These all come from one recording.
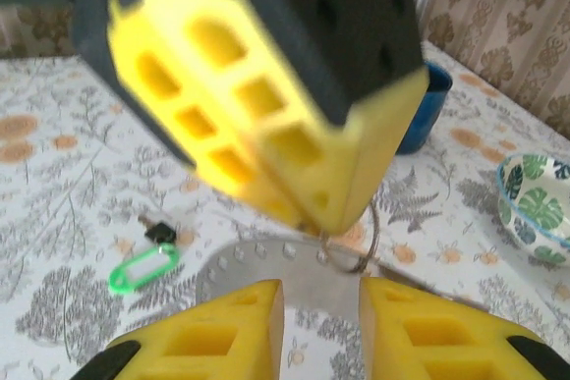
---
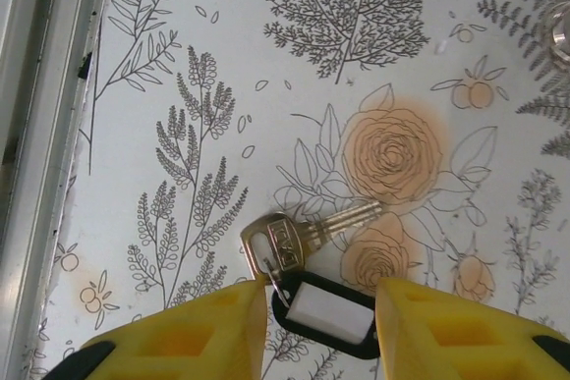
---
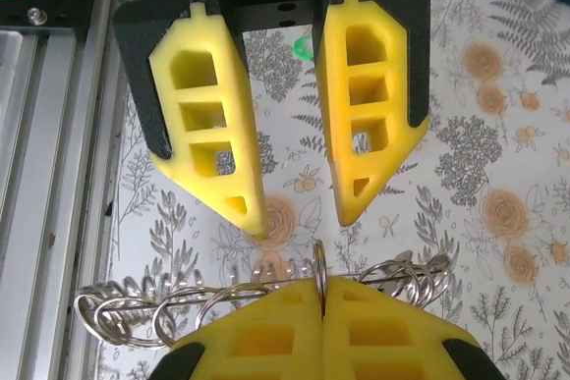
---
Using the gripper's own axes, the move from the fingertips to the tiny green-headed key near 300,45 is 1 centimeter left, 1 centimeter up and 29 centimeters forward.
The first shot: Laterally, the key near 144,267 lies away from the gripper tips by 12 centimeters left.
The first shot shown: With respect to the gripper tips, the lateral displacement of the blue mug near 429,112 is 12 centimeters right.
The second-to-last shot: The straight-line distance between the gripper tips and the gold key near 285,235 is 5 centimeters.
